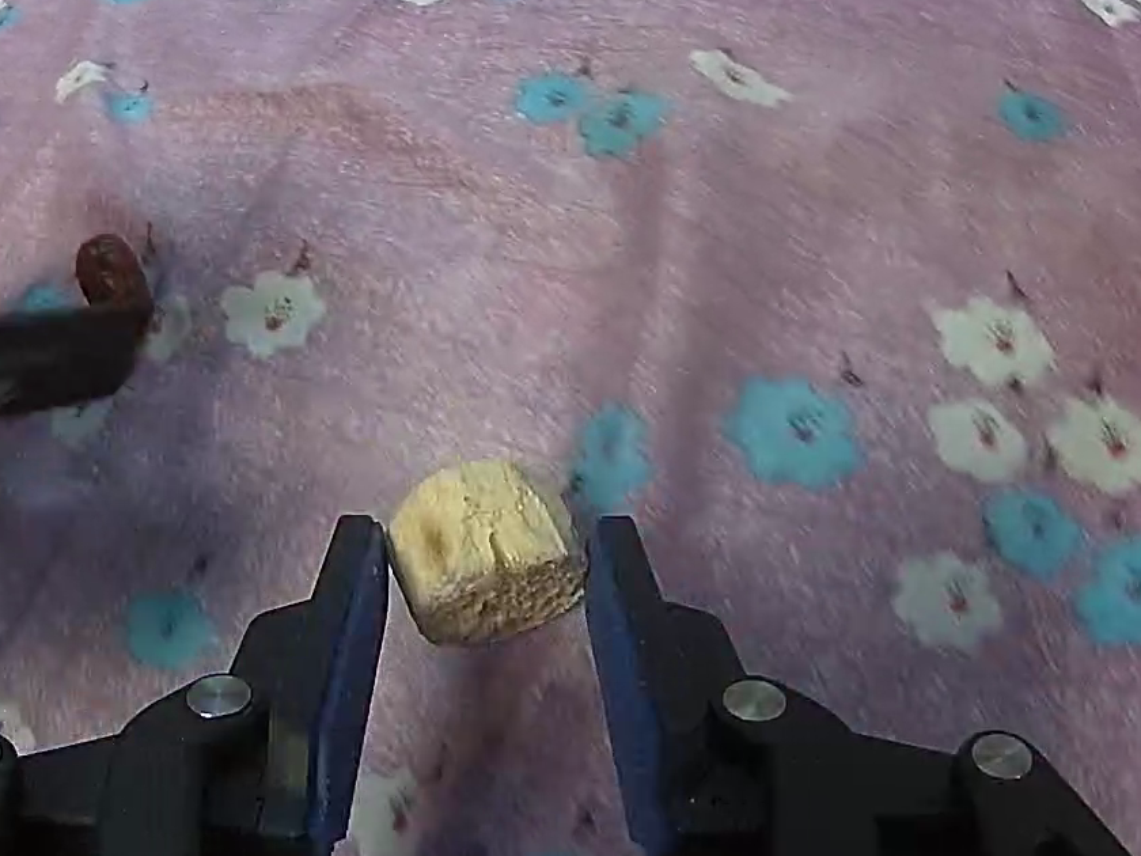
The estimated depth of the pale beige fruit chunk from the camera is 11cm.
